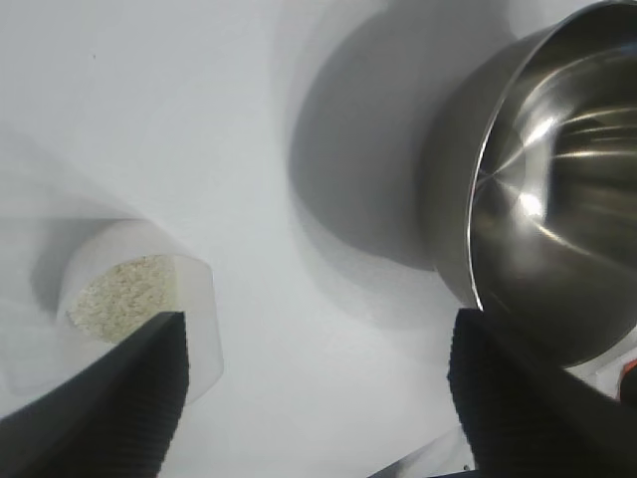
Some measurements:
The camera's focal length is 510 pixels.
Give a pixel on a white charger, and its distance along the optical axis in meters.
not visible

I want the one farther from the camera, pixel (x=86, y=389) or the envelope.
can't see any envelope

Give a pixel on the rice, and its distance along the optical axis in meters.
(x=124, y=295), 0.258 metres

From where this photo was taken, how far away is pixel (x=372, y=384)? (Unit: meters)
0.390 metres

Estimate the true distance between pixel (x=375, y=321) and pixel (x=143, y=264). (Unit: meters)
0.179 metres

